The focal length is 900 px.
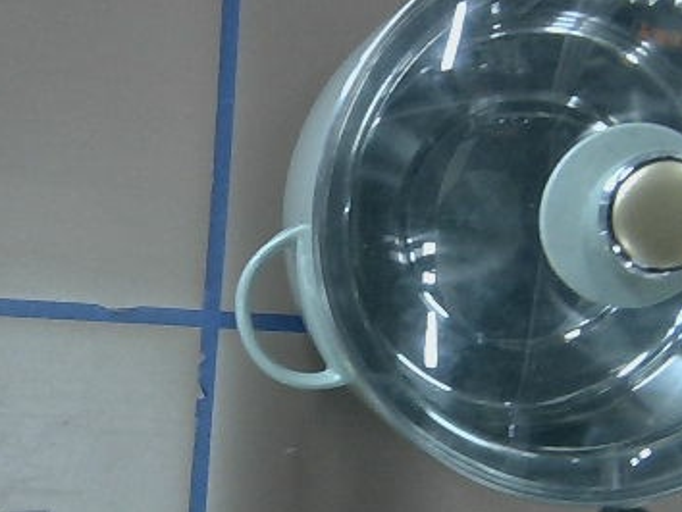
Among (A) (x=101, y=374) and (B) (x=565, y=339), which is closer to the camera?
(B) (x=565, y=339)

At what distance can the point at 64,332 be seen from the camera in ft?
1.63

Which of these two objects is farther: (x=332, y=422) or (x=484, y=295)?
(x=332, y=422)

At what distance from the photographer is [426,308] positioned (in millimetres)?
468

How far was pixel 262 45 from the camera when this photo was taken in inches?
19.71

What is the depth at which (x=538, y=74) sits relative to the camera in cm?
43.2

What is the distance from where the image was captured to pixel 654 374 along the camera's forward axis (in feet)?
1.45

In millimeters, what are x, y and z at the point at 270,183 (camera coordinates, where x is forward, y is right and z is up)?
(506, -39, 40)

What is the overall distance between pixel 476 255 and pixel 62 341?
0.762 ft

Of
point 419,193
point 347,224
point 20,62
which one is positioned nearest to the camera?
point 347,224

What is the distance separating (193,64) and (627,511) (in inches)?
15.88

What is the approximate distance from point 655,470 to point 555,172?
14.8 centimetres

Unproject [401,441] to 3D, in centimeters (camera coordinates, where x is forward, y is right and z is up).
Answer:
(52.2, 3.5, -10.8)

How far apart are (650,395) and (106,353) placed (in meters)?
0.28

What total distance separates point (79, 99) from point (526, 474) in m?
0.30

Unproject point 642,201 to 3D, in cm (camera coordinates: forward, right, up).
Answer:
(32.6, 10.4, 1.9)

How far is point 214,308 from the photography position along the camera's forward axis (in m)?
0.51

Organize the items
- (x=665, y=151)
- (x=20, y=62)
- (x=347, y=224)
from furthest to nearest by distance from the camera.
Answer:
(x=20, y=62) → (x=347, y=224) → (x=665, y=151)

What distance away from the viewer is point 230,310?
19.98 inches

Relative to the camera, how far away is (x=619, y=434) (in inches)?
16.76

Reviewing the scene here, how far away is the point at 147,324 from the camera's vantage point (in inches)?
19.72

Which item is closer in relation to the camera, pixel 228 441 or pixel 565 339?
pixel 565 339

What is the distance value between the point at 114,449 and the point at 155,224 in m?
0.13
